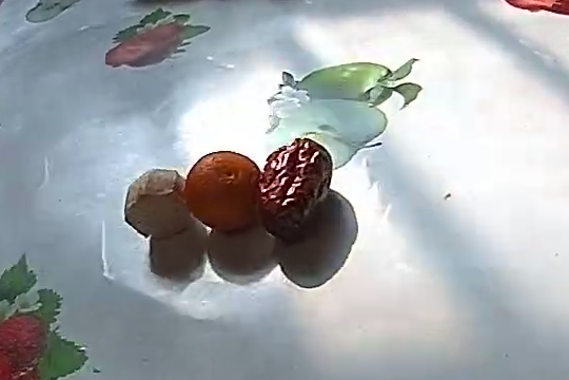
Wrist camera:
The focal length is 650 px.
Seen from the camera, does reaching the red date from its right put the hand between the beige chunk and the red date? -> no
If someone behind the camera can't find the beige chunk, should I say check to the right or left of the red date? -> left
